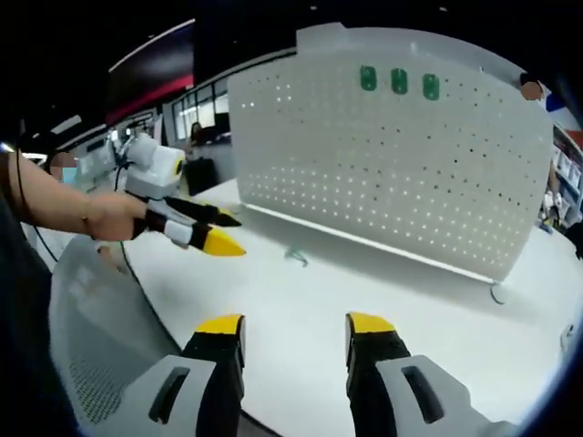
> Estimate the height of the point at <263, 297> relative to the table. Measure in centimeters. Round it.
0
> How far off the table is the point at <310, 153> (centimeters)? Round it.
17
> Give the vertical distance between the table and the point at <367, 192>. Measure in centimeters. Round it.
11
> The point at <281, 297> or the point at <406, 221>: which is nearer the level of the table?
point at <281, 297>
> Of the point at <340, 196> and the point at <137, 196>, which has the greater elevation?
point at <137, 196>
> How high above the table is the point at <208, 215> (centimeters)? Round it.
12
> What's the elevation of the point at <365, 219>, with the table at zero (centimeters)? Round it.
5
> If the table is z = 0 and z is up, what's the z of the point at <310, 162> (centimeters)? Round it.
15
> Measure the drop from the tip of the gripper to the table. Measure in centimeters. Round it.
13
